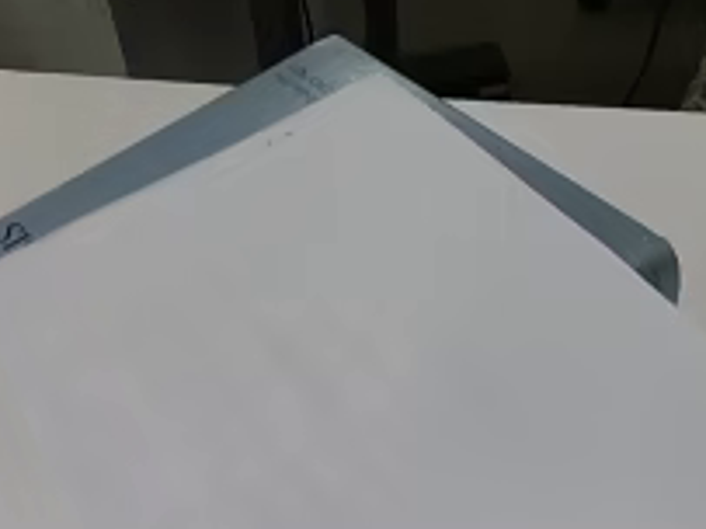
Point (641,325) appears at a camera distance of 11.2 in.
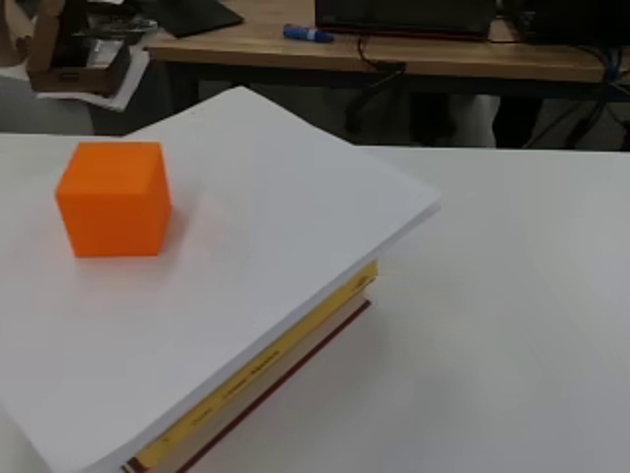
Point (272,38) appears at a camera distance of 49.6 in.
